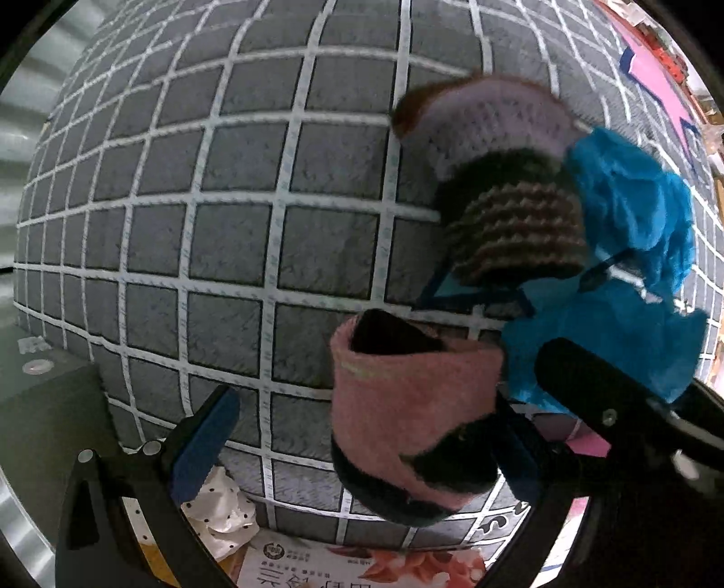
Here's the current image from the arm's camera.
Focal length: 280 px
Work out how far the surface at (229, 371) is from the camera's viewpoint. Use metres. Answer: 0.100 m
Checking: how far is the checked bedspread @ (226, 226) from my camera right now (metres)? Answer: 0.091 m
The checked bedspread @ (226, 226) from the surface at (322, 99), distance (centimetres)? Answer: 6.1 cm
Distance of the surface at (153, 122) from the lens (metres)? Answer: 0.083 m
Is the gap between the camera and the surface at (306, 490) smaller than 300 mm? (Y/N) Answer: Y
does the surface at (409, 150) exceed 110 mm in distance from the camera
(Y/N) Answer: N
